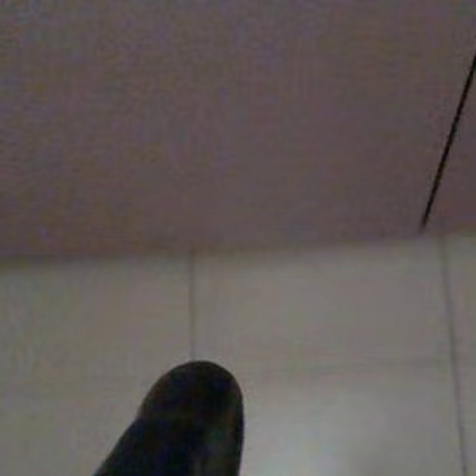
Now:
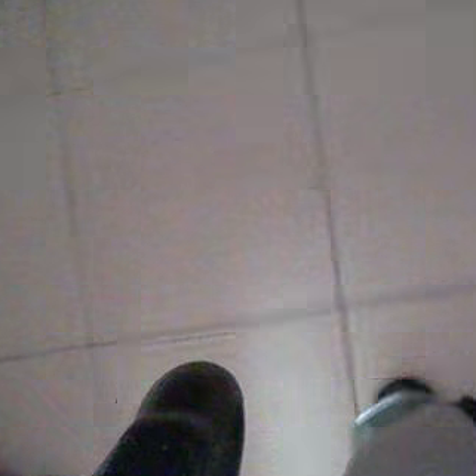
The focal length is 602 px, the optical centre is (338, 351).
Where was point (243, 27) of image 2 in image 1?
[387, 343]
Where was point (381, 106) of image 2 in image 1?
out of view
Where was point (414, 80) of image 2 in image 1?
out of view
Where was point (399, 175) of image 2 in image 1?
out of view
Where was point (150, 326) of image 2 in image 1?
out of view
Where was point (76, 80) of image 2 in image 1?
hidden
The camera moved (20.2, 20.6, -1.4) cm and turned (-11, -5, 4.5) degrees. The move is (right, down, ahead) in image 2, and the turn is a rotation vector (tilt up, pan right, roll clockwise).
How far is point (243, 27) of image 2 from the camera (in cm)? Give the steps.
Same point in image 1: (387, 343)
Lens distortion: small
Corrected for the turn = (387, 343) rotated by (11, 5, -4.5) degrees = (437, 219)
Shift in x = 437 - 243 = 194 px
Pixels from centre = 437 - 338 = 99 px
Depth = (focal length * move right - pixels from centre * move ahead) / shift = (602 * 20.2 - 99 * (-1.4)) / 194 = (12160.4 - (-138.6)) / 194 = 12299 / 194 = 63.4 cm
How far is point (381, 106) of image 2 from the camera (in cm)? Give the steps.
Same point in image 1: out of view, so can't triangulate
Depth ~ 61.4 cm
